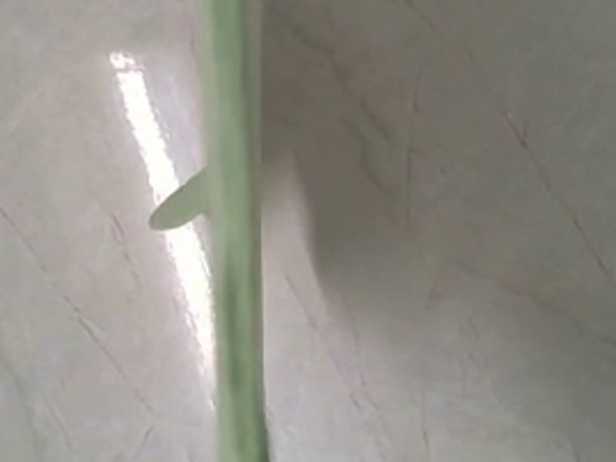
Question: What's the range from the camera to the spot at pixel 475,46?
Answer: It's about 32.5 cm away.

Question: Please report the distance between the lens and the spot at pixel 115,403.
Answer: Close to 36.8 cm.

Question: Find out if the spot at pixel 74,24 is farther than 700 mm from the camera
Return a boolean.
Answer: False

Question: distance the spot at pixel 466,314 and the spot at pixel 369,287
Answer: I get 3.6 cm.

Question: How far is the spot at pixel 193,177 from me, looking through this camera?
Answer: That's 35.7 cm.

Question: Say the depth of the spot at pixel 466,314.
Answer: Roughly 32.6 cm from the viewpoint.

